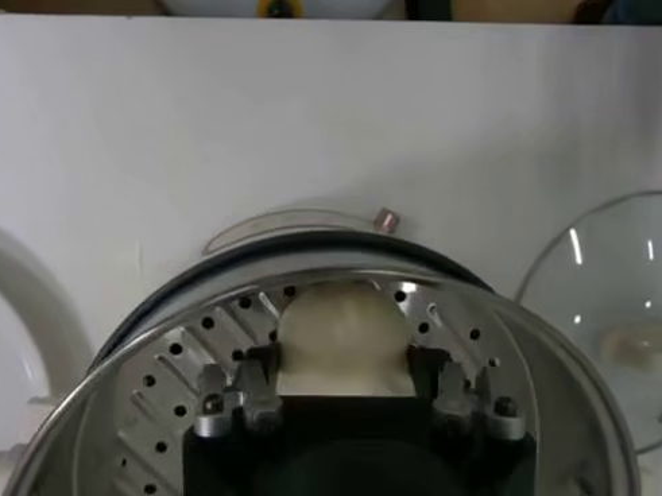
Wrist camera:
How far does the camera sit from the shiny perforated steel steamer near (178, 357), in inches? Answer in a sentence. Measured from the camera, the shiny perforated steel steamer near (178, 357) is 9.3 inches away.
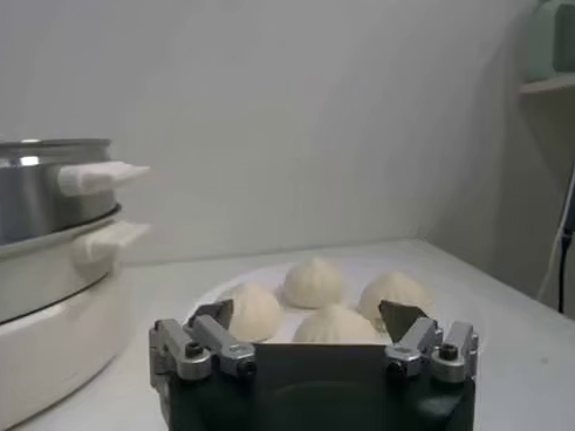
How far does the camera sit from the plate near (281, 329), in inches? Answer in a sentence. Measured from the camera, the plate near (281, 329) is 17.5 inches away.
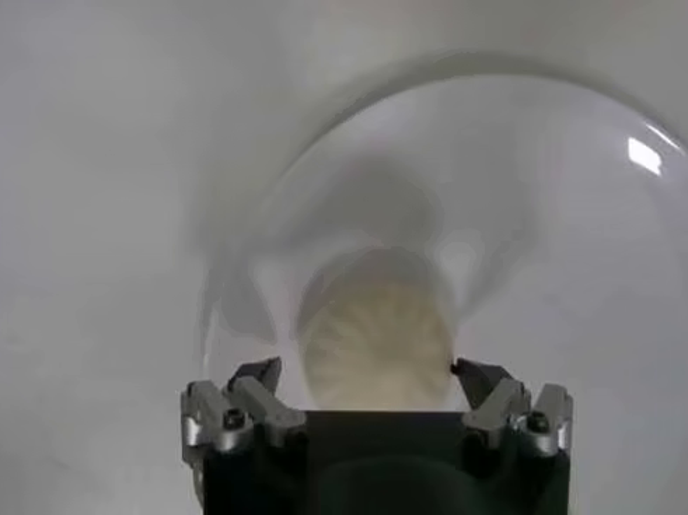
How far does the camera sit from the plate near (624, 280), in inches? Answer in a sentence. Measured from the camera, the plate near (624, 280) is 10.5 inches away.
